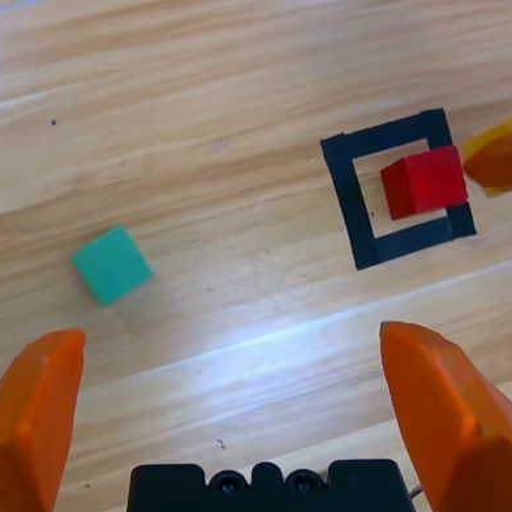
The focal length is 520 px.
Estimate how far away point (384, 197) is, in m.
0.39
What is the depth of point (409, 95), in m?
0.39
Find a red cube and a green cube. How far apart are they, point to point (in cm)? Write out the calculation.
Red cube: at (424, 181), depth ≈ 35.0 cm
Green cube: at (111, 263), depth ≈ 33.6 cm
Gap in the image plane ≈ 22.0 cm
Depth gap = 35.0 - 33.6 = 1.4 cm
Straight-line distance = √(gap in the image plane² + depth gap²) = √(22.0² + 1.4²) = 22.0 cm
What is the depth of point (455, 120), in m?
0.40
